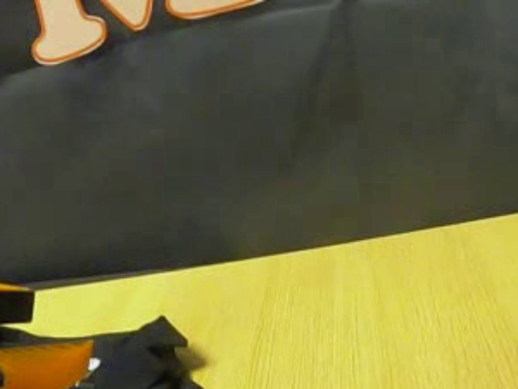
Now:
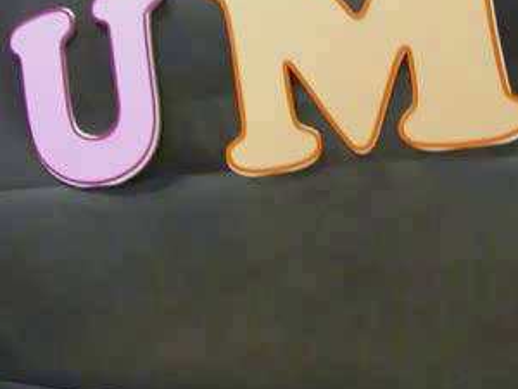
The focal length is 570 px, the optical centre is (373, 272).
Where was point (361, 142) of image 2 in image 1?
[137, 21]
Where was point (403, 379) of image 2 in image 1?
[203, 219]
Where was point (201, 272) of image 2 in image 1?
[29, 156]
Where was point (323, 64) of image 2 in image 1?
out of view
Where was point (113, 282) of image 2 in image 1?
out of view
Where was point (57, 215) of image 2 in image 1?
out of view
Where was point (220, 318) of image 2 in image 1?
[50, 193]
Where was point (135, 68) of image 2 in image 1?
out of view
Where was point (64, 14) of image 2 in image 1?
out of view
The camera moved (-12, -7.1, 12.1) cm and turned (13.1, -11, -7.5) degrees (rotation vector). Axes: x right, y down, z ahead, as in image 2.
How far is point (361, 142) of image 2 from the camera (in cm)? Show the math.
In image 1: (137, 21)
Lens distortion: too large to triangulate
Depth ≈ 61.3 cm
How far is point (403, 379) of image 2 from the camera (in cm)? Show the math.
In image 1: (203, 219)
Lens distortion: too large to triangulate
Depth ≈ 67.5 cm
